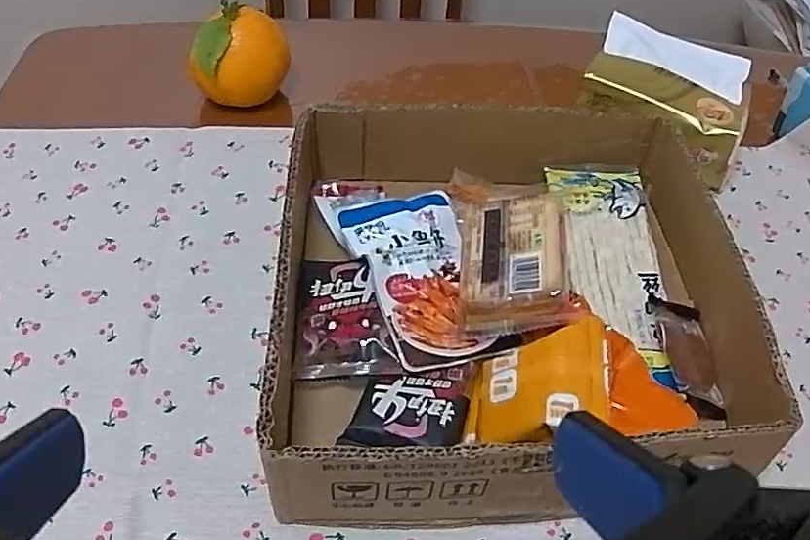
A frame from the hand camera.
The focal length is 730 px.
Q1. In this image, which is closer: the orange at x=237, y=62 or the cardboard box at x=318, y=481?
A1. The cardboard box.

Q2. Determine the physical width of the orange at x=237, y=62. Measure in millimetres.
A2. 78 mm.

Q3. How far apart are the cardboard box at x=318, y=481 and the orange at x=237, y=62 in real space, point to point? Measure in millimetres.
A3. 349 mm.

